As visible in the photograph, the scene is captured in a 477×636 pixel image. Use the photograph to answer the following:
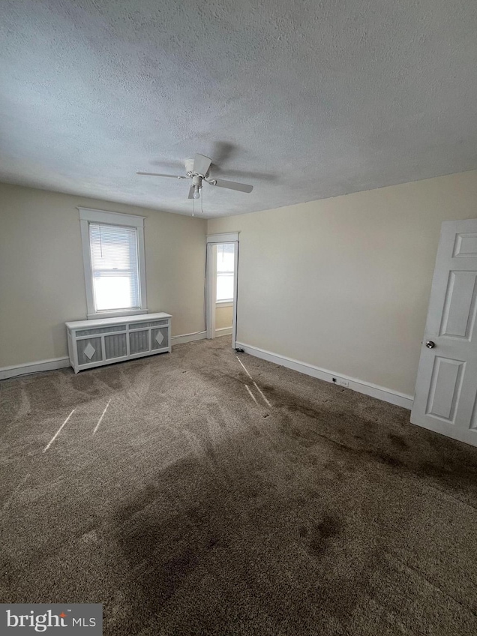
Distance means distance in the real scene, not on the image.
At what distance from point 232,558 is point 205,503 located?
0.39 m

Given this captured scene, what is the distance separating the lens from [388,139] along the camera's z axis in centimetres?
186

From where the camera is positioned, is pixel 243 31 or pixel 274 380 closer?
pixel 243 31

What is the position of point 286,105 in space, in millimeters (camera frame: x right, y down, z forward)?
(289, -1285, 1533)

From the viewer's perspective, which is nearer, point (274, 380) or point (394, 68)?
point (394, 68)

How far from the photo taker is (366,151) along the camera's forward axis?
2.08m

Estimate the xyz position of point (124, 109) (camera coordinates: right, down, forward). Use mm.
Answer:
(-738, -1342, 1636)

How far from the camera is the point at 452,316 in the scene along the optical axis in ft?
7.98

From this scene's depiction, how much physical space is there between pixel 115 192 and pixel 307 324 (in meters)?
3.33

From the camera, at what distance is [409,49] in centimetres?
112

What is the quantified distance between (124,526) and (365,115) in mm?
2969

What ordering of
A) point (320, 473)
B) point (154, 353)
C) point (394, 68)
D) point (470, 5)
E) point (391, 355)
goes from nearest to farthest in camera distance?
point (470, 5)
point (394, 68)
point (320, 473)
point (391, 355)
point (154, 353)

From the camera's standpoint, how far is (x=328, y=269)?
356cm

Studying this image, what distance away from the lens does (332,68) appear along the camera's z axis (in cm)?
124

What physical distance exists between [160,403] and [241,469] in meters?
1.38

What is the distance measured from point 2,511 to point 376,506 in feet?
8.11

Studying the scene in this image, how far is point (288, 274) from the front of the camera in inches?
160

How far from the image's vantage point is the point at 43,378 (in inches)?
139

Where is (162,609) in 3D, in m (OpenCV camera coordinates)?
(-0.36, 1.37, 1.19)

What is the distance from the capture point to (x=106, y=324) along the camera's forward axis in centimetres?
388

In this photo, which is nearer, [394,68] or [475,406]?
[394,68]

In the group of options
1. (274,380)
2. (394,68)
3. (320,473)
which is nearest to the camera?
(394,68)

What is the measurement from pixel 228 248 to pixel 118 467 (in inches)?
197
